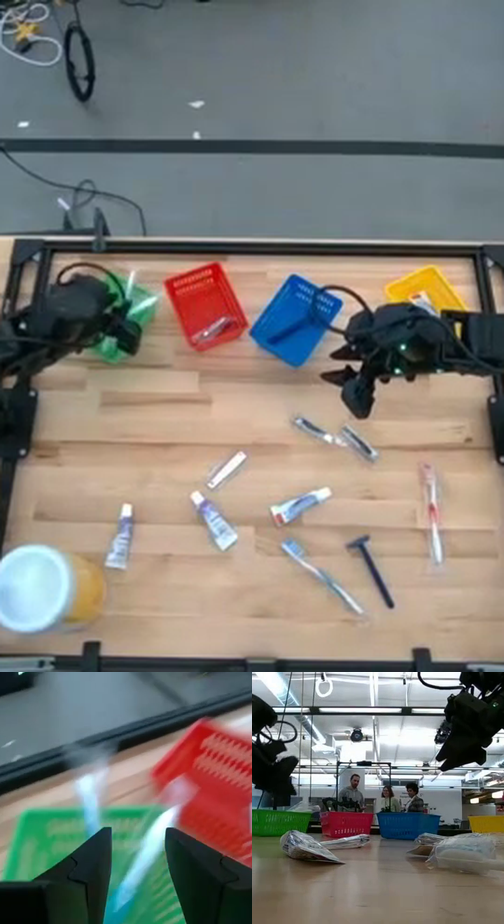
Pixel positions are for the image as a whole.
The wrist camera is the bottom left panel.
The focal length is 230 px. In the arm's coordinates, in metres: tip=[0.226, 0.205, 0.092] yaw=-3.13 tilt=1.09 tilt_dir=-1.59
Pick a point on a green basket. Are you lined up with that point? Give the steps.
Green basket: at (45, 836)
Where the gripper would land, going straight down: (126, 902)
Error right in the image ≈ -0.067 m
Error up in the image ≈ 0.040 m
Image right, in the arm's axes = (cos(yaw), sin(yaw)) = (cos(-3.13), sin(-3.13)) = (-1.000, -0.012)
Image up, in the arm's axes = (-sin(yaw), cos(yaw)) = (0.012, -1.000)
Move = error right × image right + error up × image up = -0.067 × (-1.000, -0.012) + 0.040 × (0.012, -1.000) = (0.067, -0.039) m
Target = tip + move = (0.226, 0.205) + (0.067, -0.039) = (0.293, 0.166) m
Length of the move = √(0.067² + (-0.039)²) = 0.078 m
Lined up (within 0.02 m)? 0.078 ≥ 0.02, so no
